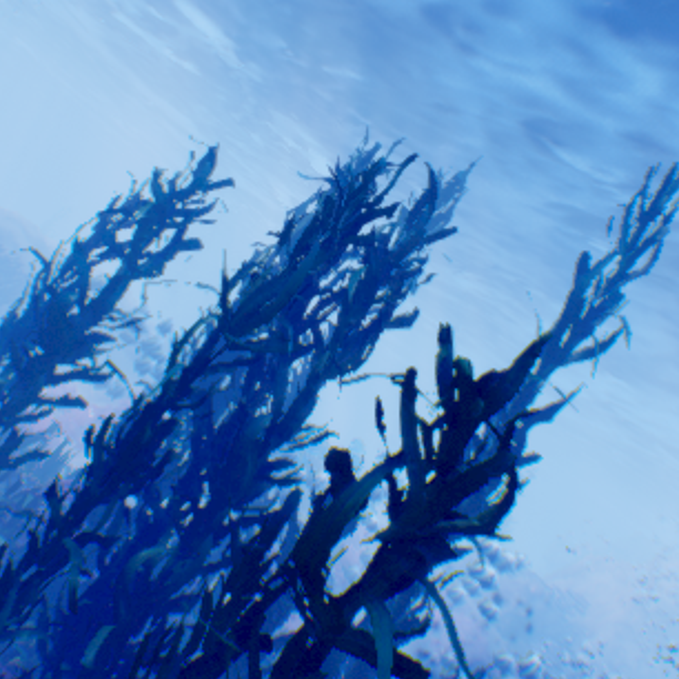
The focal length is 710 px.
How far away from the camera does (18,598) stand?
5180mm

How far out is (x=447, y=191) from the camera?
1073 centimetres

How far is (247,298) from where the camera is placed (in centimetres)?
501

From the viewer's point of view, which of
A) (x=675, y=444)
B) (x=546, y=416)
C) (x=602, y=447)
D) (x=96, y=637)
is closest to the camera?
(x=96, y=637)

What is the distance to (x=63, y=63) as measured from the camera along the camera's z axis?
54071mm

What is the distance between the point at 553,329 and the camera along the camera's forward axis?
22.7 ft

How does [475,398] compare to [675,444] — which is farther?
[675,444]

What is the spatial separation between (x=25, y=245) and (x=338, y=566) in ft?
52.8

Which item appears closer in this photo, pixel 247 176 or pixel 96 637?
pixel 96 637

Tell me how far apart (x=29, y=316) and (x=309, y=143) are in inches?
906

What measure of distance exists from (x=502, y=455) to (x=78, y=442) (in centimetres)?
1790

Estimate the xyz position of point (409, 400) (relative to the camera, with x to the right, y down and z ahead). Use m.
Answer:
(0.33, 0.25, 3.51)

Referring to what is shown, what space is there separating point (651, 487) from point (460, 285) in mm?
26195

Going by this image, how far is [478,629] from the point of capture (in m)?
25.7

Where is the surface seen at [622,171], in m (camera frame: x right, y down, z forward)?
(6.46, -3.89, 15.74)

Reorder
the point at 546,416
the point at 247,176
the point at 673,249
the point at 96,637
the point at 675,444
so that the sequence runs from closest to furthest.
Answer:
the point at 96,637 → the point at 546,416 → the point at 673,249 → the point at 675,444 → the point at 247,176

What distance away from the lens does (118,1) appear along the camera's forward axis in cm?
2871

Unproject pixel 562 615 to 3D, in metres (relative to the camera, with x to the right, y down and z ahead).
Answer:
(8.28, 9.77, 28.97)

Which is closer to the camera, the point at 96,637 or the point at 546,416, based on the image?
the point at 96,637

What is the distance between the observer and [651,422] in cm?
3546

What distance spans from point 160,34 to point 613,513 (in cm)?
7511

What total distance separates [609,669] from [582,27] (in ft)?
75.3

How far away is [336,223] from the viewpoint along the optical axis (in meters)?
5.01
